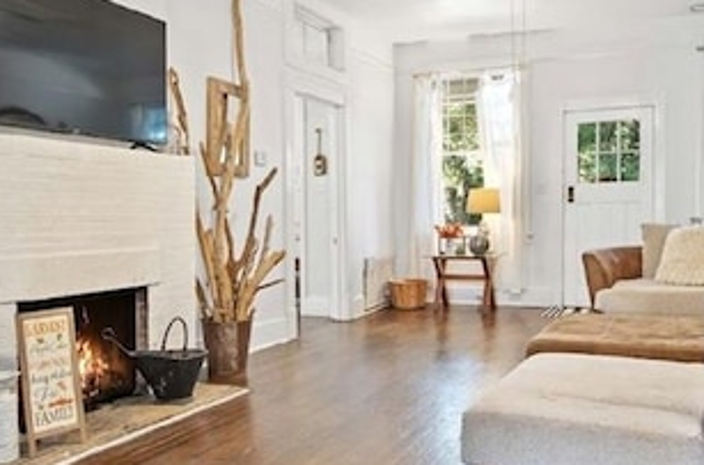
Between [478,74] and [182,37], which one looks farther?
[478,74]

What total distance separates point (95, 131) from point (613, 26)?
16.9 ft

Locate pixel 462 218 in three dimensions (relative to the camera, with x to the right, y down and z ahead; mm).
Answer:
(1170, -144, 7548)

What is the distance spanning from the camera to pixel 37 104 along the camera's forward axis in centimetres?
341

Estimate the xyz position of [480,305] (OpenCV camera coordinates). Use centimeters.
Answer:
(132, 75, 729)

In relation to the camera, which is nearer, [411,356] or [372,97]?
[411,356]

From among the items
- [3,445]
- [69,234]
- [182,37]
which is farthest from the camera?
[182,37]

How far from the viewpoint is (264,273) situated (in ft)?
15.5

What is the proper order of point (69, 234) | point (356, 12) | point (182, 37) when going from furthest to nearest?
point (356, 12)
point (182, 37)
point (69, 234)

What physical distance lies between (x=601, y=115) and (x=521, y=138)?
0.81 metres

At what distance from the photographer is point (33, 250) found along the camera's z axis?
3.27 m

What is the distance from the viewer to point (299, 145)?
6.81 metres

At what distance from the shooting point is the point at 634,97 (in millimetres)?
6793

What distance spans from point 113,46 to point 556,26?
15.2 ft

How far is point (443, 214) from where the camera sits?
7596 millimetres

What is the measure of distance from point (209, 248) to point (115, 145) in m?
0.84

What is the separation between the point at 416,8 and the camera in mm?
6371

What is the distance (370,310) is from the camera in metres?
7.18

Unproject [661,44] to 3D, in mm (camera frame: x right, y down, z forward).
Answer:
(2946, -1785, 6690)

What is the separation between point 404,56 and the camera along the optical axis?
25.4ft

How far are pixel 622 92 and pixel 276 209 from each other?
3.62 meters

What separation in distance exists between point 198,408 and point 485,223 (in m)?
4.36

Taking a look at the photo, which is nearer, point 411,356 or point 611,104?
point 411,356
